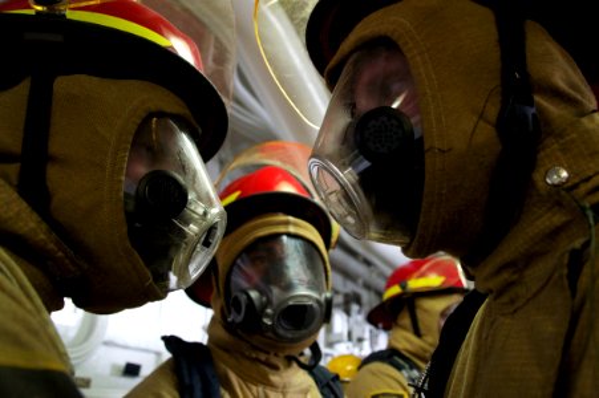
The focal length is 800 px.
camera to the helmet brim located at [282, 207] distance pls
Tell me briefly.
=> Approximately 143.3 cm.
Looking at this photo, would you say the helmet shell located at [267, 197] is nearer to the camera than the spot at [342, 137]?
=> no
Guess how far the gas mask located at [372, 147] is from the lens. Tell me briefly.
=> 90.3 cm, roughly.
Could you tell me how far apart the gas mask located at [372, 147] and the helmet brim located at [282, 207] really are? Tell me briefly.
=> Roughly 54.7 cm.
